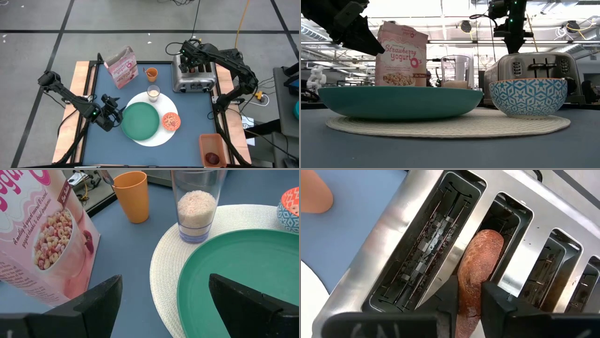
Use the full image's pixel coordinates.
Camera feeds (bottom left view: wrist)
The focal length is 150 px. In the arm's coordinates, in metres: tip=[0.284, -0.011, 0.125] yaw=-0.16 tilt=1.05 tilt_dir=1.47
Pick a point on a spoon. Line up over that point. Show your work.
Spoon: pixel (107, 177)
Going straight down, the gripper lands at: (168, 331)
Offset right in the image ≈ -0.097 m
Offset up in the image ≈ 0.252 m
Image right, in the arm's axes = (cos(yaw), sin(yaw)) = (cos(-0.16), sin(-0.16)) = (0.987, -0.159)
Image up, in the arm's axes = (-sin(yaw), cos(yaw)) = (0.159, 0.987)
Move = offset right × image right + offset up × image up = -0.097 × (0.987, -0.159) + 0.252 × (0.159, 0.987) = (-0.056, 0.264) m
Target = tip + move = (0.284, -0.011) + (-0.056, 0.264) = (0.228, 0.253) m
Distance to move = √((-0.056)² + 0.264²) = 0.270 m
Already lined up (within 0.02 m)? 0.270 ≥ 0.02, so no
